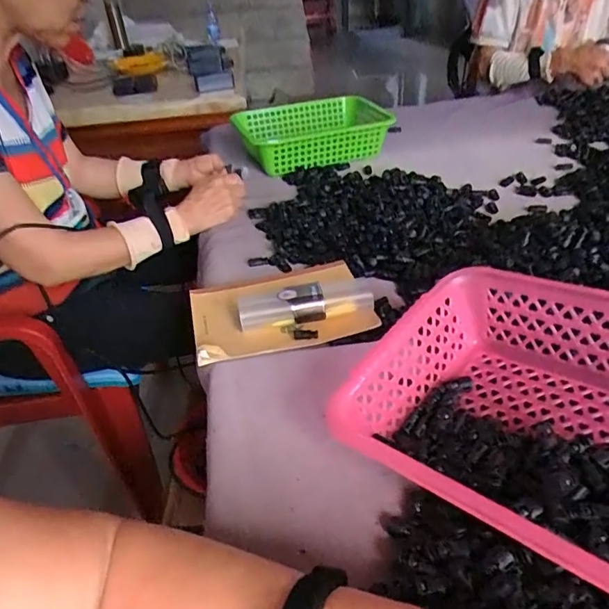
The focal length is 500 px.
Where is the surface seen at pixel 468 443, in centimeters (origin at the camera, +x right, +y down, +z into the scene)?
(13.1, 11.0, 39.6)

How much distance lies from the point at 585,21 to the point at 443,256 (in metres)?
1.010

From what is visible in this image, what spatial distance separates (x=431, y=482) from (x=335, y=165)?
74.4 cm

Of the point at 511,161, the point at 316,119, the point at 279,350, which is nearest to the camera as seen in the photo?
the point at 279,350

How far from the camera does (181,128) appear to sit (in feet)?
5.331

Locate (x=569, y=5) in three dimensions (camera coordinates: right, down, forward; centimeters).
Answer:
(64.6, -73.0, 121.9)

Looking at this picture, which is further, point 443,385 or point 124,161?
point 124,161

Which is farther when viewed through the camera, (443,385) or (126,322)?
(126,322)

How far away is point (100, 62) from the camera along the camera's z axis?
80.51 inches

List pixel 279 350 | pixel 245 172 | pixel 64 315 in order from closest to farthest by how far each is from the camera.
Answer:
pixel 279 350, pixel 64 315, pixel 245 172

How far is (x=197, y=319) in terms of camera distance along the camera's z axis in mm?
591

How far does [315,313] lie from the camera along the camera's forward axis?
1.864ft

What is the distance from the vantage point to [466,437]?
1.314 feet

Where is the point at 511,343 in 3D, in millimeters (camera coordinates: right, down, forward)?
(193, 37, 467)

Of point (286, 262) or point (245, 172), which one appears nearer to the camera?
point (286, 262)

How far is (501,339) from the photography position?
0.474 metres

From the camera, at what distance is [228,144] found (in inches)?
40.16

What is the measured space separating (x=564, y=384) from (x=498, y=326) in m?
0.075

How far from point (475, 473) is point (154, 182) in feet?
2.554

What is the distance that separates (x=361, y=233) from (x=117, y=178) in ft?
1.650

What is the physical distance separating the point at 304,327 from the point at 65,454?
52.4 centimetres

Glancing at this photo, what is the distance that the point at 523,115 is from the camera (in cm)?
111.1

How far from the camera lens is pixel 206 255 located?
74.2 centimetres
